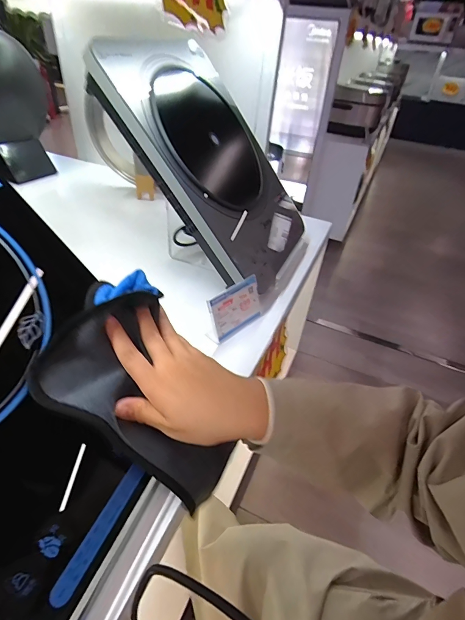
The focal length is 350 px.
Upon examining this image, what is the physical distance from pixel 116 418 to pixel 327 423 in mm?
189

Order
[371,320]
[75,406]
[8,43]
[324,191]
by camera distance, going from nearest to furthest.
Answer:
1. [75,406]
2. [8,43]
3. [371,320]
4. [324,191]

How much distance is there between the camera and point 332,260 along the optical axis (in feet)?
5.48

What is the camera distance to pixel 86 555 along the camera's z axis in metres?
0.26

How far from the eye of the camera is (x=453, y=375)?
120.1 centimetres

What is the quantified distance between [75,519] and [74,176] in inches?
33.29

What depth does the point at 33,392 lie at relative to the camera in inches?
10.77

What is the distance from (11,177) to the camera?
33.48 inches

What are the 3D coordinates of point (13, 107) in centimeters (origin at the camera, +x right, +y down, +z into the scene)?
(-53.2, -49.2, 83.8)

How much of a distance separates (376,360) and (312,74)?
113.3 centimetres

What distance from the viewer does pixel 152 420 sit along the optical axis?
31.9cm

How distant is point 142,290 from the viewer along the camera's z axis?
0.36 metres

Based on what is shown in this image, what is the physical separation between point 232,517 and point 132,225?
0.63 metres

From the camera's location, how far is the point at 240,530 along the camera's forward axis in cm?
50.2

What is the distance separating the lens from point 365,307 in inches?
56.70

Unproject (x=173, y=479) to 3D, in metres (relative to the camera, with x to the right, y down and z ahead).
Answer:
(-0.055, 0.157, 0.322)

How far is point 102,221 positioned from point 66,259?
0.47 meters

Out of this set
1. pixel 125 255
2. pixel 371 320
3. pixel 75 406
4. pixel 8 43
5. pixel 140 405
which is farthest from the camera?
pixel 371 320

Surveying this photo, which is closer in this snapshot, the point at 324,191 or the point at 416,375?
the point at 416,375

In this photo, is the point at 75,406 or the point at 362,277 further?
the point at 362,277

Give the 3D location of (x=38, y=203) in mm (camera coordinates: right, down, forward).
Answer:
(-530, -290, 943)

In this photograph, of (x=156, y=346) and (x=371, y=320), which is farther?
(x=371, y=320)

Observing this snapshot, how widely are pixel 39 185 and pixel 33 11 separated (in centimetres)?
39.1
